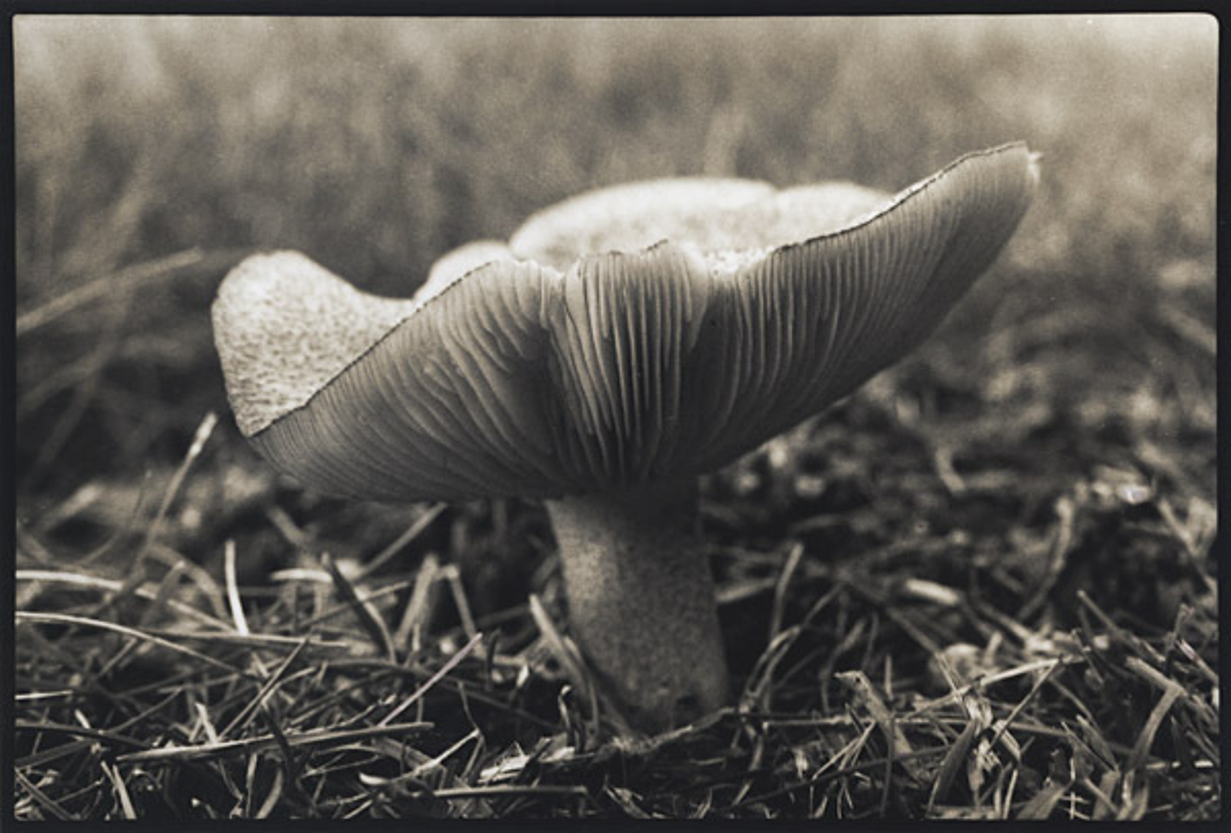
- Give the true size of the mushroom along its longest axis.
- 3.6 inches
